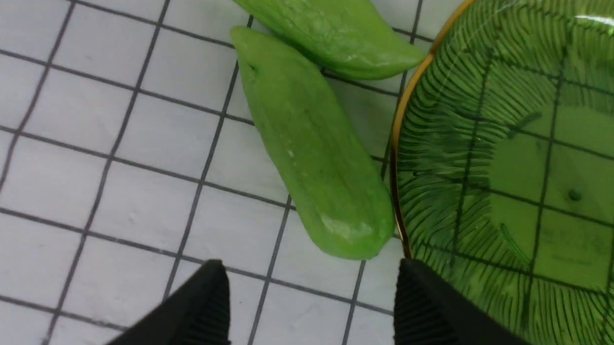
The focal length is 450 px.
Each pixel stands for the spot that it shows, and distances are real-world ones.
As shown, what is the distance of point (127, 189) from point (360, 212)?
0.407 feet

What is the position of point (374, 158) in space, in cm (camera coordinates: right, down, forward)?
(3.9, -0.8, 25.9)

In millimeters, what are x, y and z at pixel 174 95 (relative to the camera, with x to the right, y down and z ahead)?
(-74, -43, 252)

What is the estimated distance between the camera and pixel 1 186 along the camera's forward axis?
0.230 metres

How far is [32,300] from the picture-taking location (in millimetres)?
222

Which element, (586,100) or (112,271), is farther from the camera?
(586,100)

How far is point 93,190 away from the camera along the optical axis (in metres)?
0.236

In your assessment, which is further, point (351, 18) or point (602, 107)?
point (602, 107)

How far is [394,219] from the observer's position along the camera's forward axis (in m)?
0.221

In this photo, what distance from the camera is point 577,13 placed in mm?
267

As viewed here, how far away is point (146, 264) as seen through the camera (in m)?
0.233

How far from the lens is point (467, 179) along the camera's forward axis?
10.24 inches

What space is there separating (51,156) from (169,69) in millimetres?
77

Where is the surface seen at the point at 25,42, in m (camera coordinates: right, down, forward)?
(-0.154, -0.071, 0.246)

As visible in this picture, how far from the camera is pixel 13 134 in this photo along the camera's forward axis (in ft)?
0.773

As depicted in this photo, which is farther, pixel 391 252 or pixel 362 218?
pixel 391 252

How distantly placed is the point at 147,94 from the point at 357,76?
11.6 cm

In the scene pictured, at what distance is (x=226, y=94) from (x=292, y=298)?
12.0cm

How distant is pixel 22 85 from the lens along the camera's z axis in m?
0.242

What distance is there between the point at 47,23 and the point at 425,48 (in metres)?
0.218
